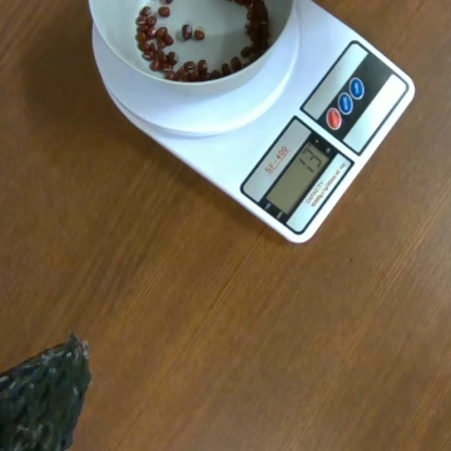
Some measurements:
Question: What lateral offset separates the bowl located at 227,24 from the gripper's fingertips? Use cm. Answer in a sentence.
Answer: Taken left-right from the claw, the bowl located at 227,24 is located 3.9 cm to the left.

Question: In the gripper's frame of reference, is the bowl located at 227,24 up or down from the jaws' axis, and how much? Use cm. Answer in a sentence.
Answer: For the arm to point straight at the bowl located at 227,24, its up/down shift in the end effector's frame is 7.4 cm up.

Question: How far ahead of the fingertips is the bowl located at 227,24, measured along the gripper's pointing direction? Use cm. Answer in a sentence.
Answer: The fingertips would draw level with the bowl located at 227,24 after a forward move of 23.8 cm.

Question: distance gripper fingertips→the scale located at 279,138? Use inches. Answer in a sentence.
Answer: The scale located at 279,138 sits 8.6 in from the gripper's fingertips.

